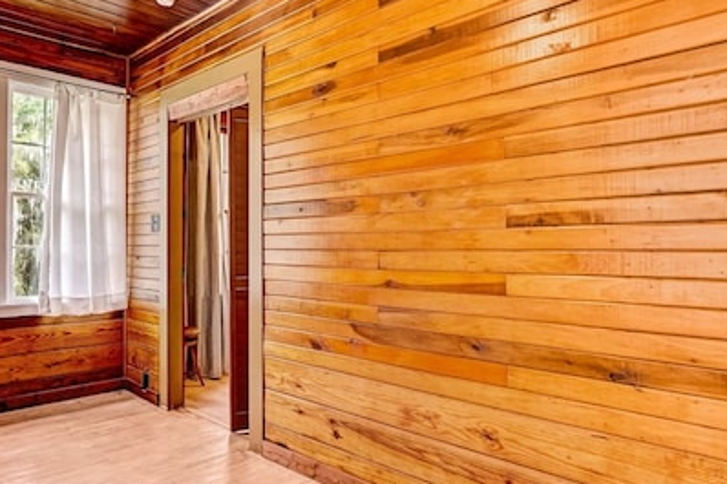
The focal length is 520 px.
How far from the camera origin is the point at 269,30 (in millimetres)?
3204

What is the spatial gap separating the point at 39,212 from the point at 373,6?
3.12 m

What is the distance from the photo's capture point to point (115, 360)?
14.2 feet

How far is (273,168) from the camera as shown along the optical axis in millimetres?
3138

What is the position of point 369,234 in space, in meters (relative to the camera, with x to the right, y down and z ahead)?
(0.01, -0.03, 2.64)

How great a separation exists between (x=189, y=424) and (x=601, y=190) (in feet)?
10.1

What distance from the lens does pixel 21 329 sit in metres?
3.71

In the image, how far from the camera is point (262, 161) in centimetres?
320

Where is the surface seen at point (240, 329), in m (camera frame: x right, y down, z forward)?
(-0.91, 0.64, 3.61)

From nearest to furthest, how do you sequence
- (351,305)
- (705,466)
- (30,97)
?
(705,466), (351,305), (30,97)

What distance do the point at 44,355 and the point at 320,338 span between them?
2.59 metres

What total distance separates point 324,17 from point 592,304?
2.00 metres

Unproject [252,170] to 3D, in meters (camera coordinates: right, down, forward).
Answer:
(-0.72, -0.45, 3.23)

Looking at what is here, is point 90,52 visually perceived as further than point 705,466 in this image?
Yes

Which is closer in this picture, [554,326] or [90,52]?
[554,326]

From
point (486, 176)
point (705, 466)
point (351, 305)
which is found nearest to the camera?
point (705, 466)

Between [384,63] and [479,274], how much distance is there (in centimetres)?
114

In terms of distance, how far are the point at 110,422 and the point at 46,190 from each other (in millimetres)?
1920

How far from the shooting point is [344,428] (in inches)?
107

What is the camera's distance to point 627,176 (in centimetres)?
195

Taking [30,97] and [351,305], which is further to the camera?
[30,97]

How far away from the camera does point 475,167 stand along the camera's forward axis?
2.28 metres

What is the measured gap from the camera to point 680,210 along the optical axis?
1.85 meters
